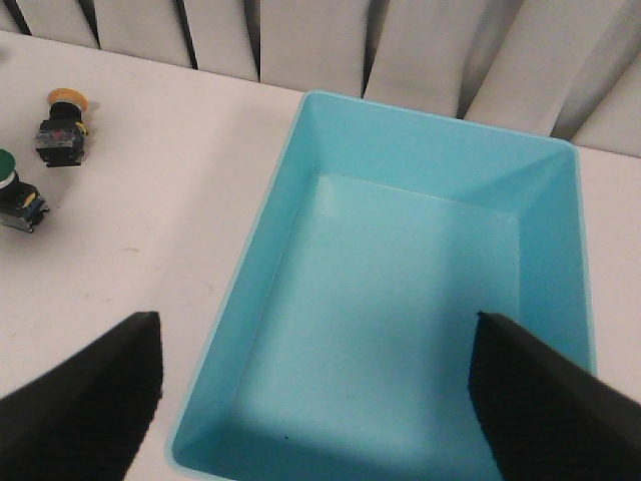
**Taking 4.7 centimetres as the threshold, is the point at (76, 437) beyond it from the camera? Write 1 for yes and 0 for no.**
1

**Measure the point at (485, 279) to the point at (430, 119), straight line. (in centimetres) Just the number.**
15.6

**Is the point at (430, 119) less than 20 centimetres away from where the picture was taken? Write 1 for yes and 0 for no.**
0

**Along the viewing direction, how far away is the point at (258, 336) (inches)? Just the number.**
16.3

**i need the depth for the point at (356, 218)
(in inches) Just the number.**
19.1

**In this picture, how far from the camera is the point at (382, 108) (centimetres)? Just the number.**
43.1

